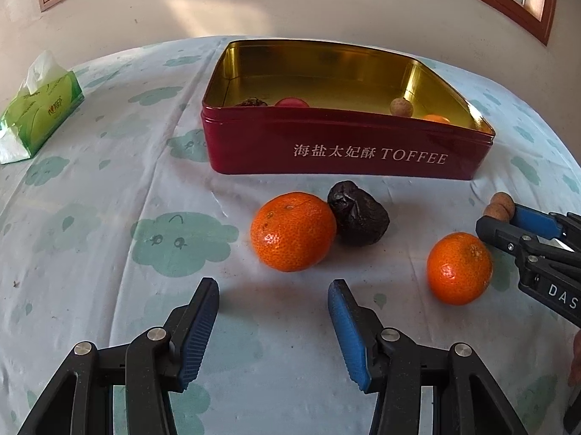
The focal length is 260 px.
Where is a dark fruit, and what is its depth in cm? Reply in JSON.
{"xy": [360, 213], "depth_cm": 12.7}
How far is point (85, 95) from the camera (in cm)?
29.3
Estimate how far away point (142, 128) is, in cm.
21.9
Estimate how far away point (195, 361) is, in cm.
7.5
